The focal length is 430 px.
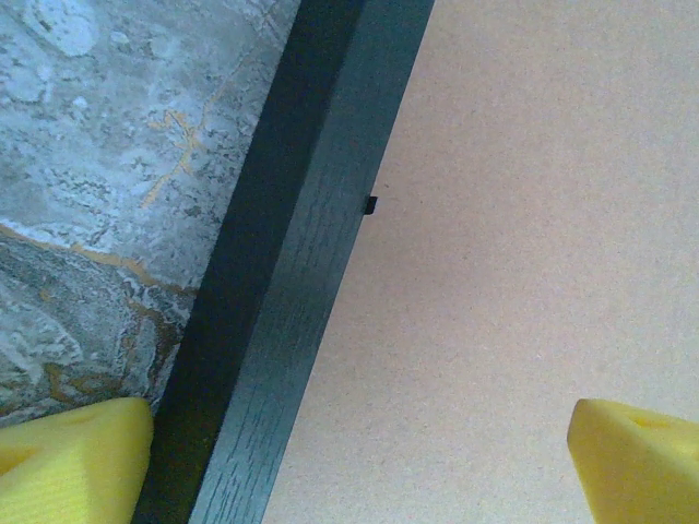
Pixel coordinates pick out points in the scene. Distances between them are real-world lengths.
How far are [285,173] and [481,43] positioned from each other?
10.2 centimetres

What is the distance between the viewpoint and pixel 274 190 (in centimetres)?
8.6

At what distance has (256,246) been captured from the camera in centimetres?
8.6

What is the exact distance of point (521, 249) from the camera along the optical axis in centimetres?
18.8

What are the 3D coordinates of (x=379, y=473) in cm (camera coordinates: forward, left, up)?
(15.4, -0.9, -7.6)

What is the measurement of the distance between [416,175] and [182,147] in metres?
0.074

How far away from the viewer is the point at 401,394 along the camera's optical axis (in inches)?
6.05

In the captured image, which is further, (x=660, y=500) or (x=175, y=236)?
(x=175, y=236)

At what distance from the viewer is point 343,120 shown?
0.086 metres

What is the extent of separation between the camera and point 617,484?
77 millimetres

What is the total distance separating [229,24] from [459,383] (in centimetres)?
15.0

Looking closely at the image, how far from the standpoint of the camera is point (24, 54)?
0.069 meters

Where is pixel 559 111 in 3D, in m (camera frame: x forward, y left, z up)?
(0.190, -0.092, 0.067)

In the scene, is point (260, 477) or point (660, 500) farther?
point (260, 477)

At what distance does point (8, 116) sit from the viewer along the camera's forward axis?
69 mm

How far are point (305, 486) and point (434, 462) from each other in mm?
69

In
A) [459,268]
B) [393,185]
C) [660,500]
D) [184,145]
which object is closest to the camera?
[660,500]
